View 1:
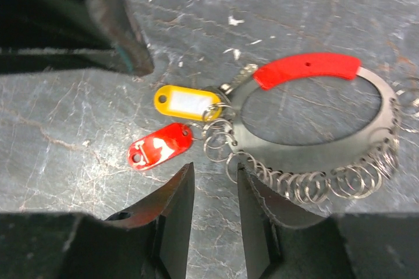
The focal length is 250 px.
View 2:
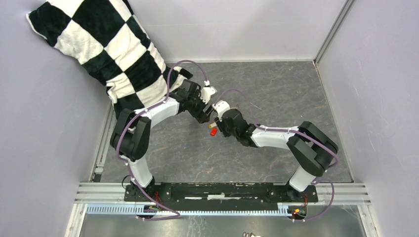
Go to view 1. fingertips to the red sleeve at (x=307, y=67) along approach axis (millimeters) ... 78
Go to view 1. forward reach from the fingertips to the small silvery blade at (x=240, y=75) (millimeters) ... 74
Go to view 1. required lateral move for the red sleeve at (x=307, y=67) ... right
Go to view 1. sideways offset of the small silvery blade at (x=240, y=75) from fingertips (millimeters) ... right: 18
